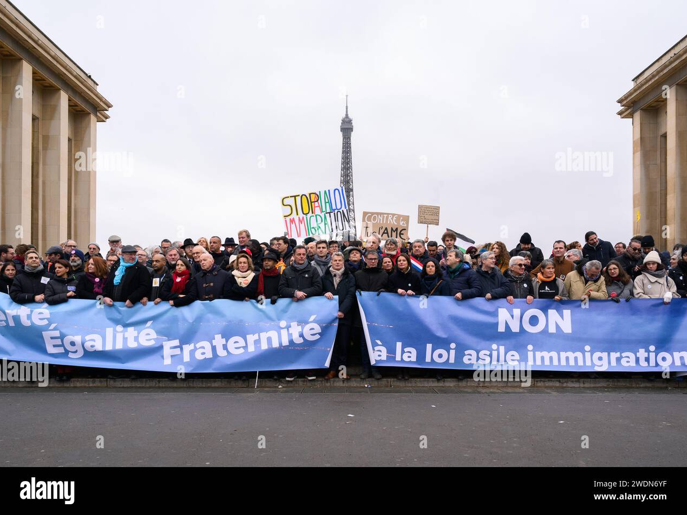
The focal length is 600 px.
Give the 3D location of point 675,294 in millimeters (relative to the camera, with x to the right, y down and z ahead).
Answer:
(5149, 580, 9346)

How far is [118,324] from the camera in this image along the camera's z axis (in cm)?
933

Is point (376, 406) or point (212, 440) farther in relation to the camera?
point (376, 406)

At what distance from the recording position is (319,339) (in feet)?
30.4

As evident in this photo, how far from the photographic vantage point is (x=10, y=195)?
990 inches

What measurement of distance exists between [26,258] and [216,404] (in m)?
4.29

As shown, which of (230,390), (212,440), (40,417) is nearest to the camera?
(212,440)

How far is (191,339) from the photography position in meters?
9.21

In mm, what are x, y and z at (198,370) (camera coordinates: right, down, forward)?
(-2194, 1717, 9132)

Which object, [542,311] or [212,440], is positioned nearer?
[212,440]

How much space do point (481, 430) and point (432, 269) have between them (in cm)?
362

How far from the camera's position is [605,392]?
337 inches

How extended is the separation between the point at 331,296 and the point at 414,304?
129cm

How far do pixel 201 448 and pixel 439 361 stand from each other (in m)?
4.53

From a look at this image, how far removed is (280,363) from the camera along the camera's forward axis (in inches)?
361

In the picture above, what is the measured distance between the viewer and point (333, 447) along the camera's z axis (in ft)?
18.5

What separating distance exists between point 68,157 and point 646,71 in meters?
32.7

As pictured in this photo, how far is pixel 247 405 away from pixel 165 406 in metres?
1.02

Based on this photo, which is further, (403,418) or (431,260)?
(431,260)

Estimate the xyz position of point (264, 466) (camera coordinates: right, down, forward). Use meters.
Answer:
(-0.66, 1.75, 5.05)

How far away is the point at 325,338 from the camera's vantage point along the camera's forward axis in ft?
30.4

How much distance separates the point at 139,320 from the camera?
9.31m

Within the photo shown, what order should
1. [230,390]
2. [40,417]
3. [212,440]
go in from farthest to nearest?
[230,390]
[40,417]
[212,440]
